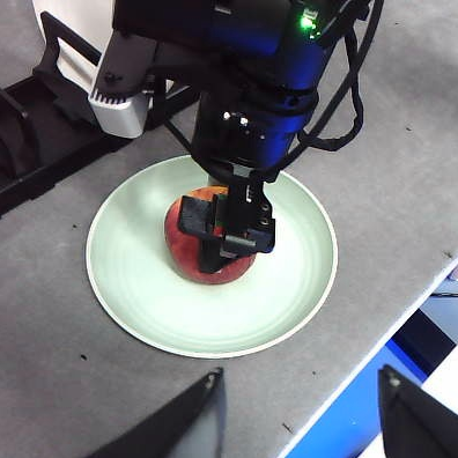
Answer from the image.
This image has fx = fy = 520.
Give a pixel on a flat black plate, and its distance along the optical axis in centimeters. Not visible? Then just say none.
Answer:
none
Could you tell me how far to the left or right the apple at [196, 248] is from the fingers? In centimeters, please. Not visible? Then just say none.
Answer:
Left: 7.9 centimeters
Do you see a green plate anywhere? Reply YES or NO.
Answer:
YES
